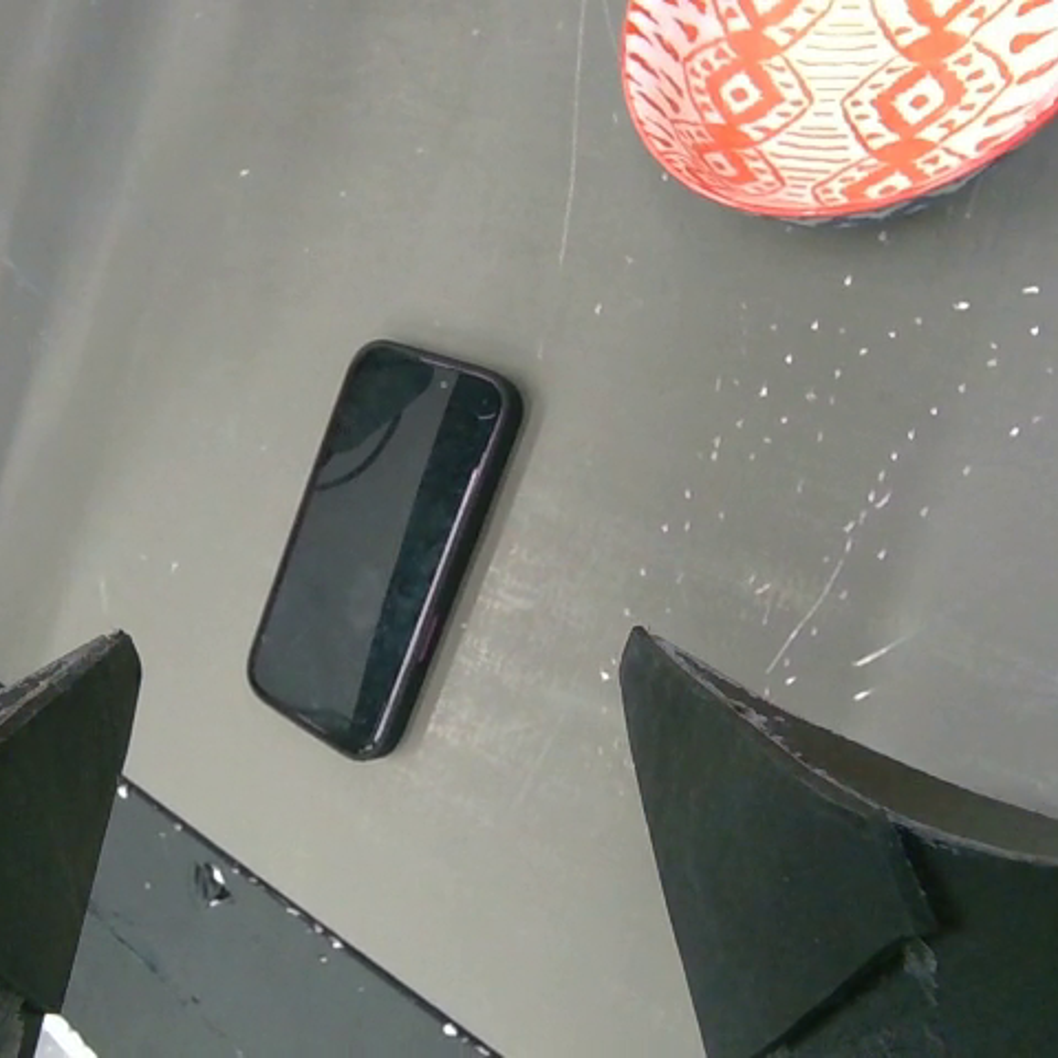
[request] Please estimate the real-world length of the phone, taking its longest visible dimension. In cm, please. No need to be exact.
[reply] close to 15 centimetres
